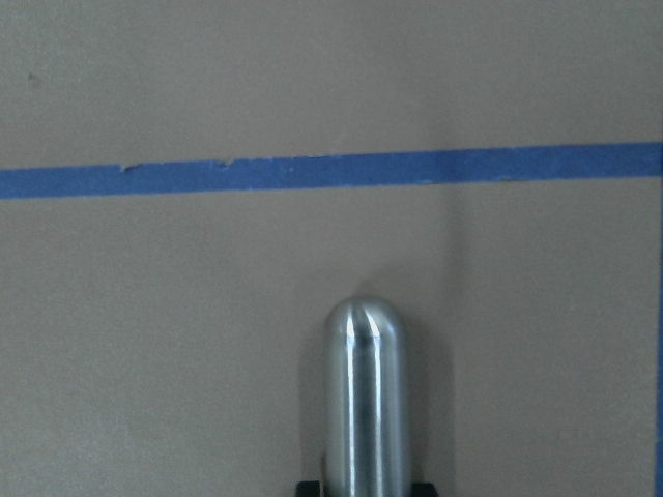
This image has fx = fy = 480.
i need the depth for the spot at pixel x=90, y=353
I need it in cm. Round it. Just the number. 16
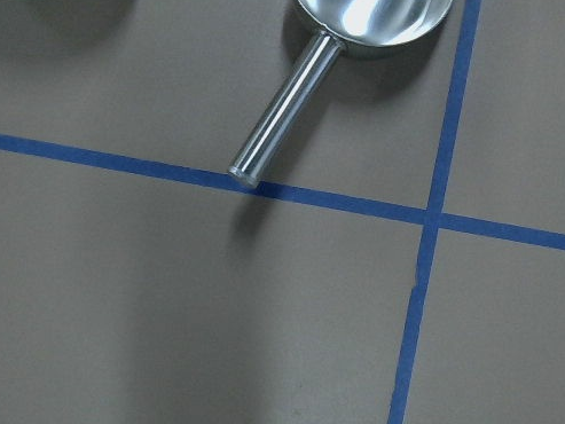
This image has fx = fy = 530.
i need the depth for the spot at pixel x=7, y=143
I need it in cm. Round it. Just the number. 35
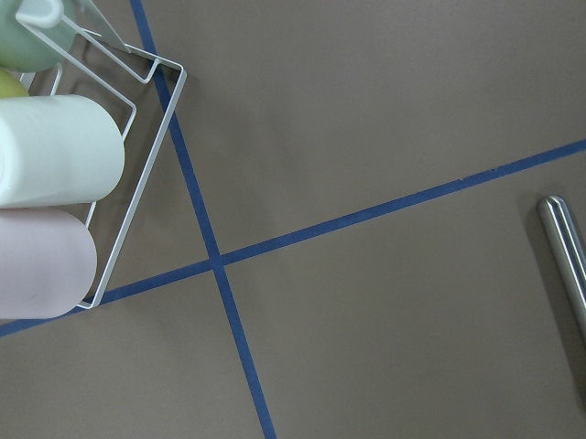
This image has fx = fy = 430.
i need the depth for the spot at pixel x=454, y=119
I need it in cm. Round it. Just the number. 39
